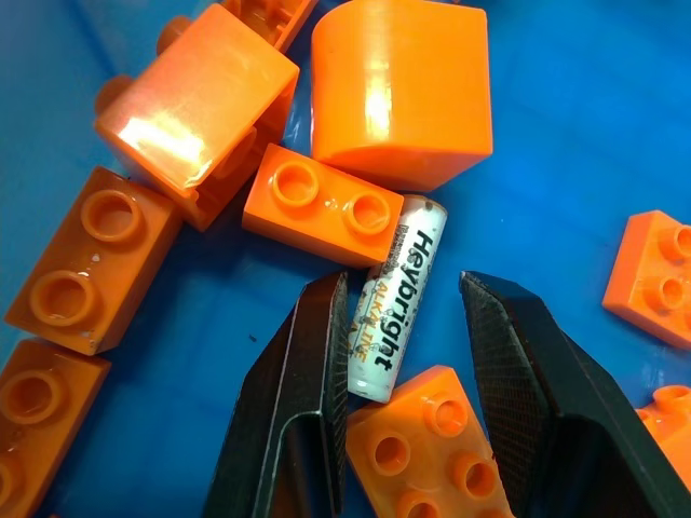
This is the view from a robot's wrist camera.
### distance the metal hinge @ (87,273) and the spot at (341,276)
no metal hinge in this image

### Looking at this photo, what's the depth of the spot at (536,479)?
6.3 cm

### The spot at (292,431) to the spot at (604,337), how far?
11.2 cm

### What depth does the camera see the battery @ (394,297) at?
10.1 cm

